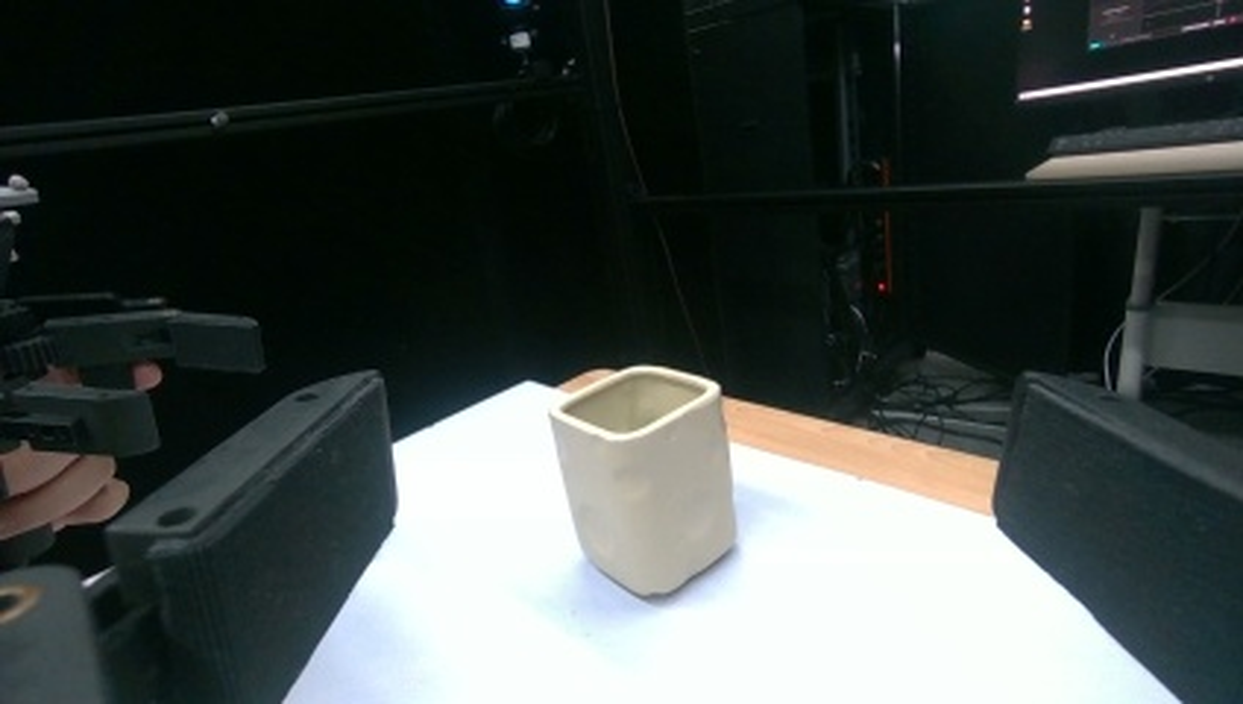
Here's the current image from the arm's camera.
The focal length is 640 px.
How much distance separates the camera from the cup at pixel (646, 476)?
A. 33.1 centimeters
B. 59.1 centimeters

A.

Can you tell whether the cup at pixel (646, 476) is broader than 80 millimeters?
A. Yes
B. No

A.

